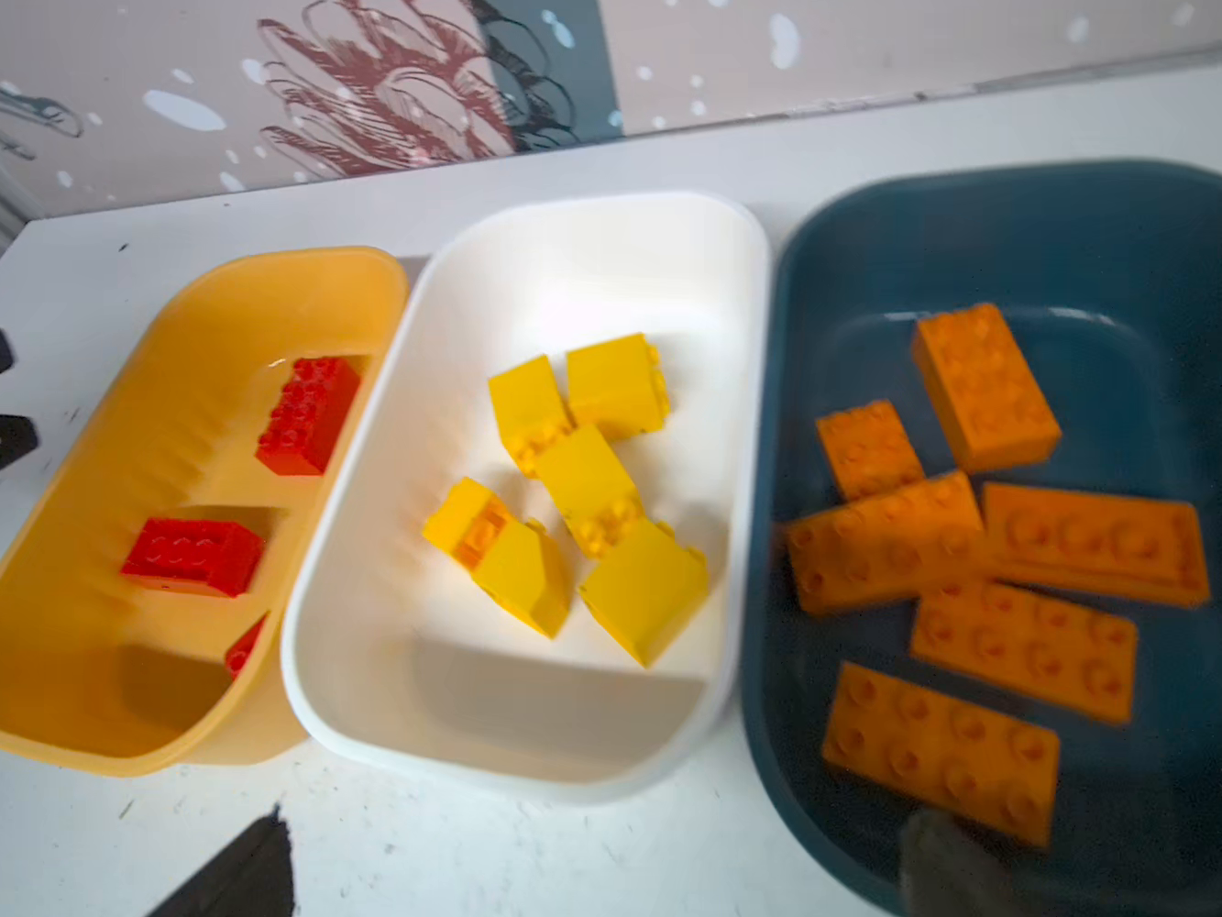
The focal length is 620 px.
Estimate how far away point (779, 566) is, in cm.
23.6
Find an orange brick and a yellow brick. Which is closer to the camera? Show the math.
Orange brick: pixel (922, 743), depth: about 19.7 cm
Yellow brick: pixel (641, 590), depth: about 23.2 cm
Comparison: 19.7 < 23.2
Closer to the camera: orange brick
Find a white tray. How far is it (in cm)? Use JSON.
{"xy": [421, 681], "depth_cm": 27.1}
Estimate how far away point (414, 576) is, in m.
0.29
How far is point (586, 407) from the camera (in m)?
0.28
